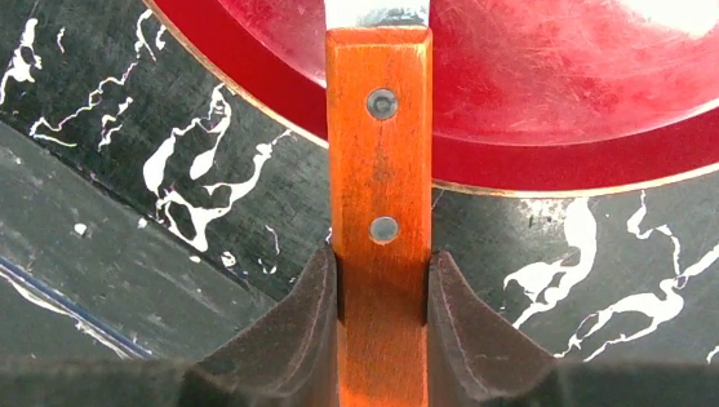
(1) Please tell me the depth of the spatula @ (x=378, y=132) as seen from the camera.
A) 2 inches B) 5 inches C) 1 inch D) 3 inches
Solution: B)
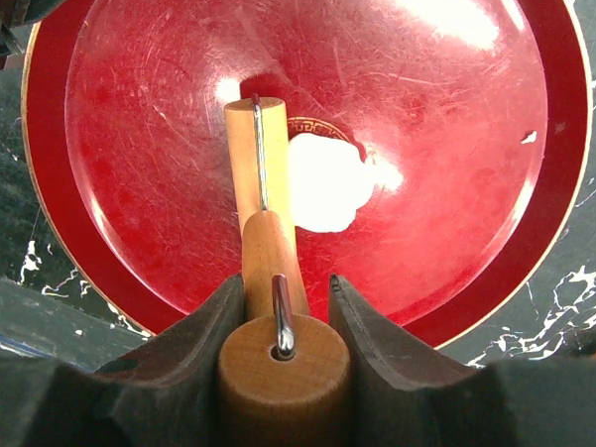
(2) Please tell me the depth of the red plate @ (x=566, y=136) as seen from the camera.
A) 9 inches B) 19 inches
Solution: A)
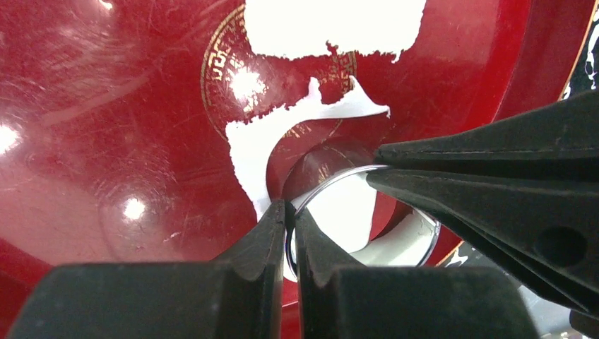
(3) Please tell me the depth of the spot at pixel (x=355, y=189) as seen from the camera.
A) 6 inches B) 10 inches
Solution: A)
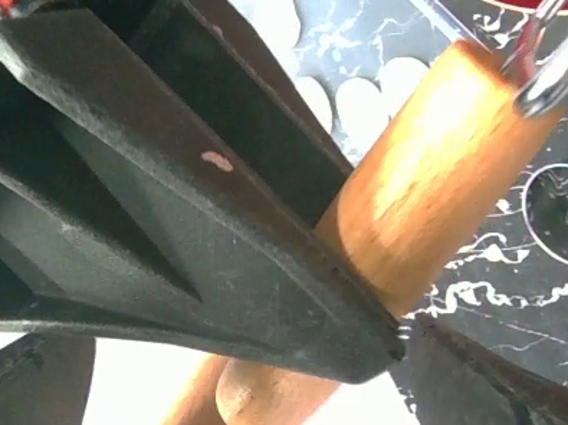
(4) Please tell me the depth of the spot at pixel (x=214, y=236) as seen from the camera.
A) 3 inches B) 4 inches C) 2 inches
Solution: B)
